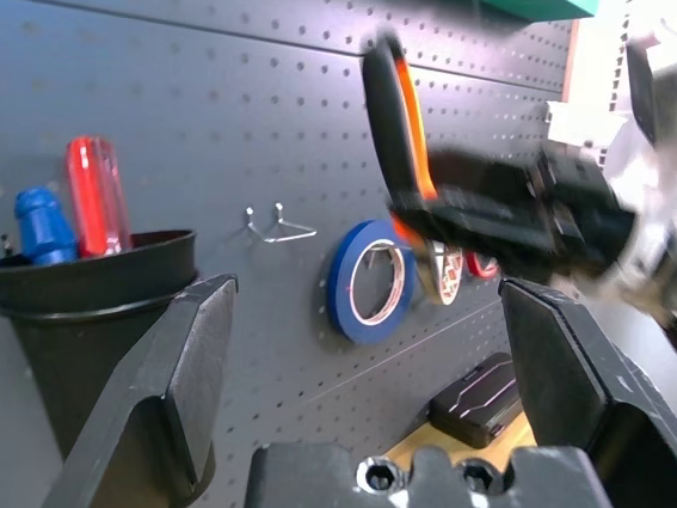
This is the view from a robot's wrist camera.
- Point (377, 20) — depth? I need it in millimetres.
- 391 mm
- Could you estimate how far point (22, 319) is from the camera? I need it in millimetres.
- 171 mm
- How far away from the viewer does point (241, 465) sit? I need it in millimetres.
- 369 mm
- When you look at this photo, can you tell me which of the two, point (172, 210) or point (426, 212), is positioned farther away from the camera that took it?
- point (172, 210)
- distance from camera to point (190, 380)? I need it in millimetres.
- 89 mm
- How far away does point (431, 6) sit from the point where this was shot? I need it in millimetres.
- 441 mm
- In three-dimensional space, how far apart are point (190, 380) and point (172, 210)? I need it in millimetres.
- 220 mm
